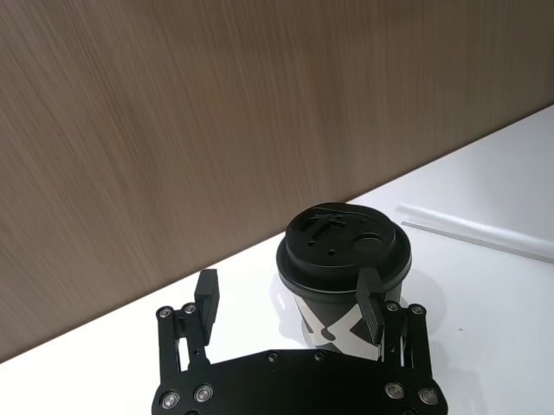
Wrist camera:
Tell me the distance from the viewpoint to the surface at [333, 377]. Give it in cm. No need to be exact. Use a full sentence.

Looking through the camera, the surface at [333, 377] is about 10 centimeters away.

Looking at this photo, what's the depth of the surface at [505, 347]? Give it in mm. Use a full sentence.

The estimated depth of the surface at [505, 347] from the camera is 256 millimeters.

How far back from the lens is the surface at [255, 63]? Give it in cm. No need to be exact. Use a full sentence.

Along the camera's viewing axis, the surface at [255, 63] is 32 centimeters out.

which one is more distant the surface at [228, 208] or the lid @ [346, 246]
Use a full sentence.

Comparing the lid @ [346, 246] and the surface at [228, 208], the more distant object is the surface at [228, 208].

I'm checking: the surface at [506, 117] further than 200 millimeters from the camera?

Yep

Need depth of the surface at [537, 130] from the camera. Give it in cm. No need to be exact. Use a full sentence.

The surface at [537, 130] lies at roughly 53 centimeters from the camera.

